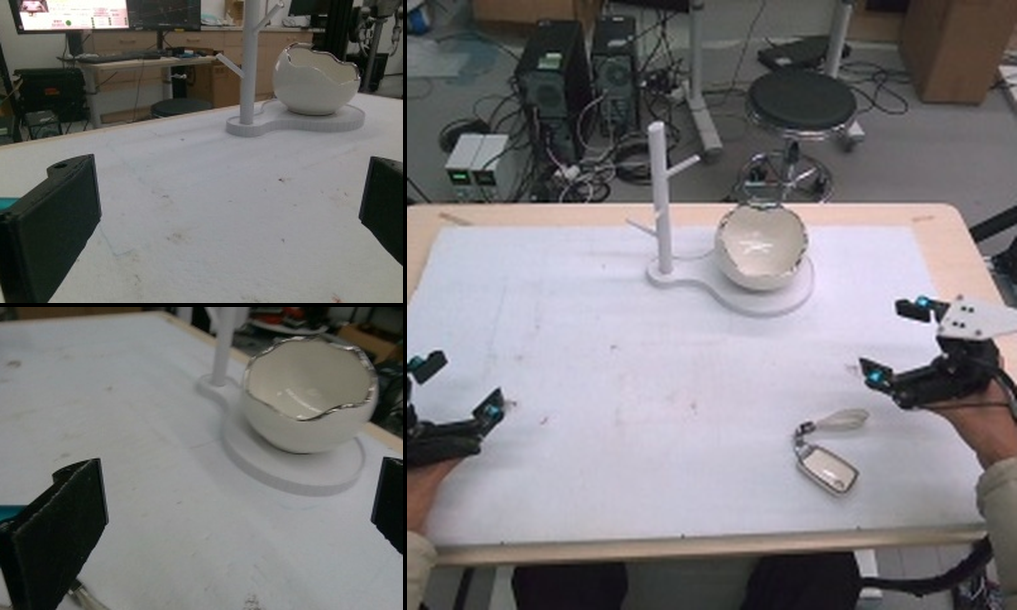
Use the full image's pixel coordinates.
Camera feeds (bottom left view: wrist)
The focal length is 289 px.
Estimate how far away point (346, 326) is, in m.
2.363
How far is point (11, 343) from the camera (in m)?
0.483
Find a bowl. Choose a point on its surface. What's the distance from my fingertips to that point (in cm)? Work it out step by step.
Where the fingertips would meet: at (230, 475), depth ≈ 11.2 cm
Bowl: at (305, 397), depth ≈ 34.3 cm
Ahead = object depth - fingertip depth = 34.3 - 11.2 = 23.1 cm
Right of the fingertips ≈ 10.7 cm
Down from the fingertips ≈ -7.8 cm
Straight-line distance = √(ahead² + right² + down²) = √(23.1² + 10.7² + (-7.8)²) = 26.6 cm
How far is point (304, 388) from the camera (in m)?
0.342
